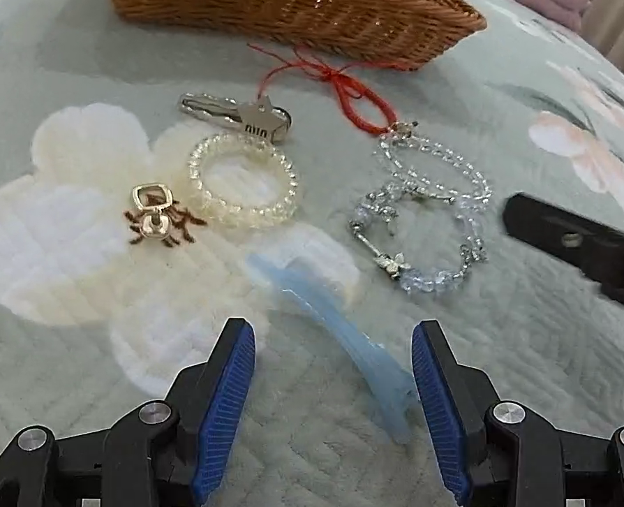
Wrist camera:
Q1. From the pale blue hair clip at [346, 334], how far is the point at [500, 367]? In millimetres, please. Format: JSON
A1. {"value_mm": 63}

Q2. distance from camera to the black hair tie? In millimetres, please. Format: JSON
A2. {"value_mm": null}

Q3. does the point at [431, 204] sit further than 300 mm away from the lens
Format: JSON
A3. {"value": false}

